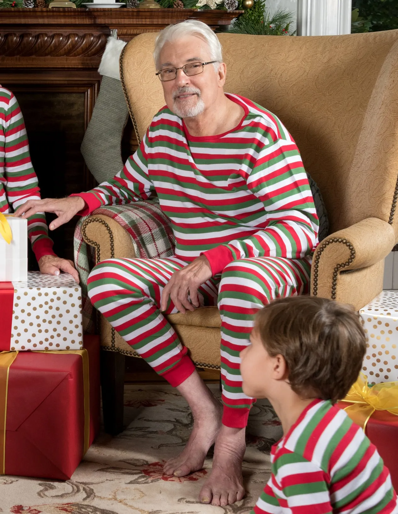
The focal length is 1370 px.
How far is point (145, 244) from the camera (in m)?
3.768
